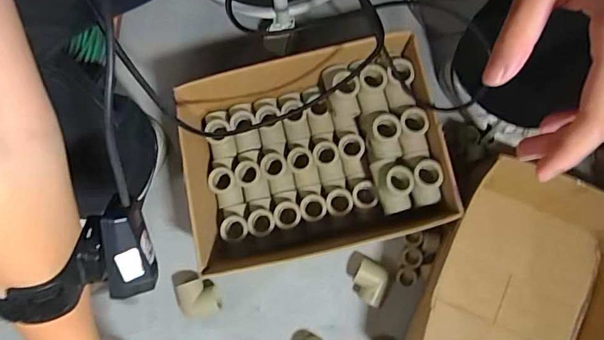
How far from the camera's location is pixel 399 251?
1.894 ft

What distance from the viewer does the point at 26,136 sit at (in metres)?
0.23

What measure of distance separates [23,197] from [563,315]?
0.59 metres

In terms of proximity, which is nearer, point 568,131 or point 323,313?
point 568,131

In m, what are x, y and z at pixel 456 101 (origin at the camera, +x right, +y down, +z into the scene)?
(0.209, -0.092, 0.567)

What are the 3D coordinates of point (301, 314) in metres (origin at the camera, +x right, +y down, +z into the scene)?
(0.000, 0.194, 0.582)

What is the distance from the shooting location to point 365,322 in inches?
22.67

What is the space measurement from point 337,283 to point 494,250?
214 mm

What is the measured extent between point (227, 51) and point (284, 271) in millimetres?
321

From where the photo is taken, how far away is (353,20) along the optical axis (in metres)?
0.58

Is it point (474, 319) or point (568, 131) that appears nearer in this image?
point (568, 131)

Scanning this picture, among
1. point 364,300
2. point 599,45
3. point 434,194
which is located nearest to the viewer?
point 599,45

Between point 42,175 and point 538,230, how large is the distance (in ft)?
1.87

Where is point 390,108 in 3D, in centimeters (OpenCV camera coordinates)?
(11.2, -7.8, 53.2)

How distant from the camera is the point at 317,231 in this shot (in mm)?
570

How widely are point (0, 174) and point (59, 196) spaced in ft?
0.14

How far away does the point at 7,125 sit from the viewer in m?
0.21

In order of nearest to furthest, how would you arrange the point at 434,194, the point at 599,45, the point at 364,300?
the point at 599,45
the point at 434,194
the point at 364,300

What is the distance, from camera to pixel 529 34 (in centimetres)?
18.9

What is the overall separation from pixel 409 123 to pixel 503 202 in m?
0.19

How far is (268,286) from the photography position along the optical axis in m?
0.59

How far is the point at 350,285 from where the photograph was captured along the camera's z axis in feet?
1.91
